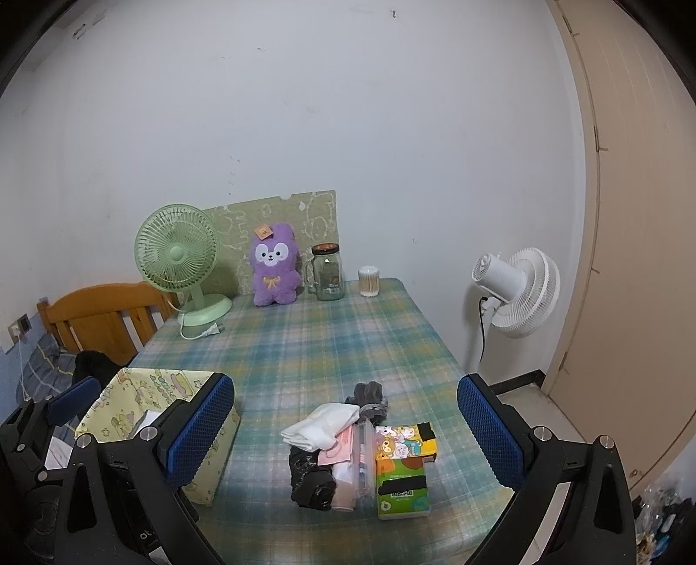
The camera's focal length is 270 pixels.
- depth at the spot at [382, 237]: 77 cm
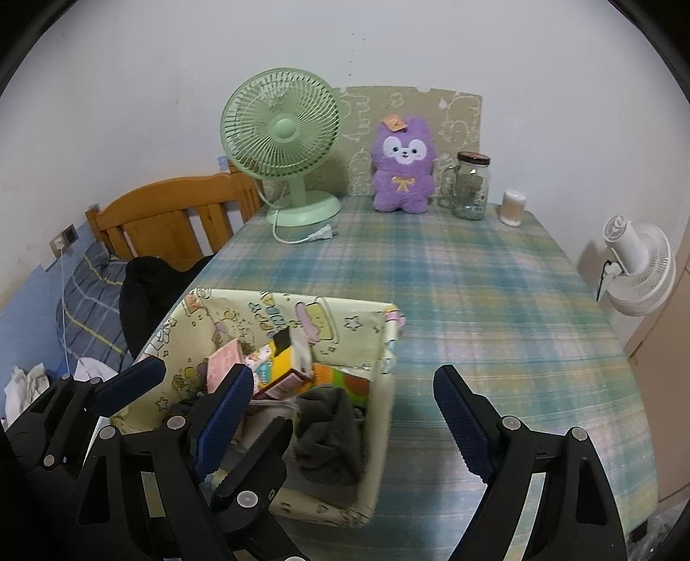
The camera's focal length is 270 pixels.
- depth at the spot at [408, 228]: 48 cm
